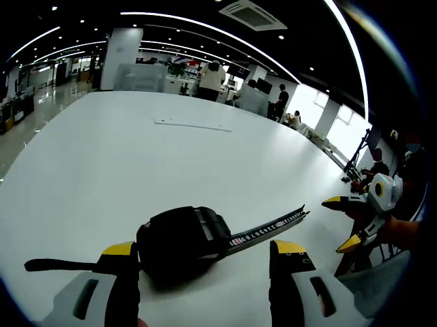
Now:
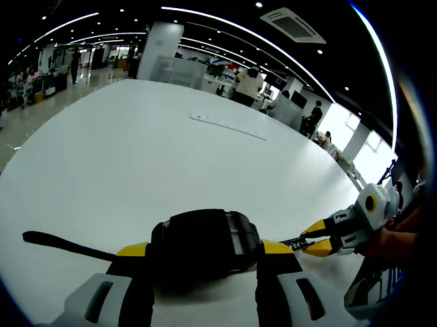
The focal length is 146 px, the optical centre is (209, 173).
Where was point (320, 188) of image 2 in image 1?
[295, 169]
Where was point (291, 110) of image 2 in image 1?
[256, 98]
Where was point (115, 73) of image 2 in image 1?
[79, 87]
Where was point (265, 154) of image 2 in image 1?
[235, 146]
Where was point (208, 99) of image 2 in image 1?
[172, 101]
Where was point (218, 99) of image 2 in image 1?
[182, 98]
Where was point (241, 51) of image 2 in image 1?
[201, 46]
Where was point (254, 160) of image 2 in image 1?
[223, 154]
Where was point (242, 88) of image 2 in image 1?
[205, 83]
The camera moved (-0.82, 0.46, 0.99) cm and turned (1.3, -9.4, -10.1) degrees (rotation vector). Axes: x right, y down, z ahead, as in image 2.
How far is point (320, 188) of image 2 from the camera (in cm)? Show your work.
Match in image 1: (295, 169)
Lens distortion: too large to triangulate
Depth: about 40.3 cm
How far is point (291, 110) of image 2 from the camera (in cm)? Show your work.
Match in image 1: (256, 98)
Lens distortion: too large to triangulate
Depth: about 146.5 cm
